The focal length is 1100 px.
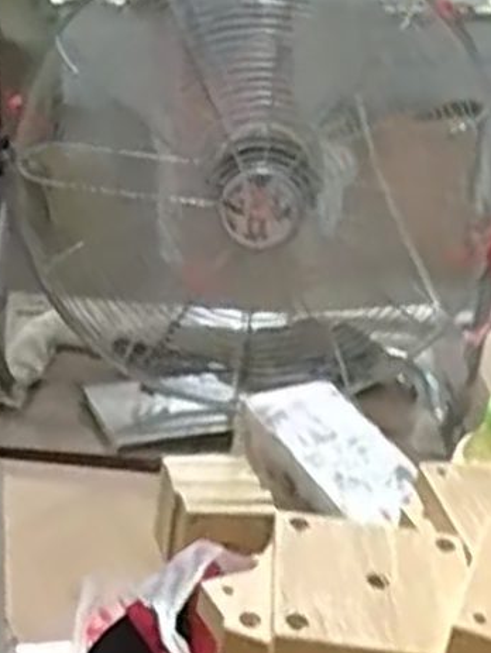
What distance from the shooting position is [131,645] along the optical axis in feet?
2.51

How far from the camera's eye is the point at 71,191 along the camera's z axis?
3.701 ft

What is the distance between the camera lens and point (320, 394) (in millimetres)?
1086

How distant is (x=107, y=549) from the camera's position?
1038 millimetres

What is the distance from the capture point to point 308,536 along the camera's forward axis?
0.46 m

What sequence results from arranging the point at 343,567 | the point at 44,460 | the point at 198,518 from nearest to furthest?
the point at 343,567
the point at 198,518
the point at 44,460

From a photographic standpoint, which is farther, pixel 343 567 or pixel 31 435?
pixel 31 435

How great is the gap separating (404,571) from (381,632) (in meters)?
0.04

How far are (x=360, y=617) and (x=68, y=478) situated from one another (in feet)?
2.39

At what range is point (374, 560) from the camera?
451mm

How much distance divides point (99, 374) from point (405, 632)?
907 mm

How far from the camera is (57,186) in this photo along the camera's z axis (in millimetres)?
1134

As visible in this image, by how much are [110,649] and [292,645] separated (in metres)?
0.40

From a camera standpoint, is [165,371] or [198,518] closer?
[198,518]

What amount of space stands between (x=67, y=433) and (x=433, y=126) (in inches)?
59.18

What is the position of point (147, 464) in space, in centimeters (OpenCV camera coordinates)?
(-9.9, 14.1, 113.0)

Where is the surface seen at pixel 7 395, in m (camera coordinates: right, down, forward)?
(-0.253, 0.074, 1.190)

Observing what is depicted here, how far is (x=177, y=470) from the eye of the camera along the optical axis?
39.21 inches

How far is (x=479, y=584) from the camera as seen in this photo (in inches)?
16.31

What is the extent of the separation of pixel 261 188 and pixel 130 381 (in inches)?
11.91

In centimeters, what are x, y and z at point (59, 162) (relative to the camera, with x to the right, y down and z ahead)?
(-18.7, -16.6, 112.6)

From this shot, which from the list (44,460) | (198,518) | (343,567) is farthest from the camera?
(44,460)
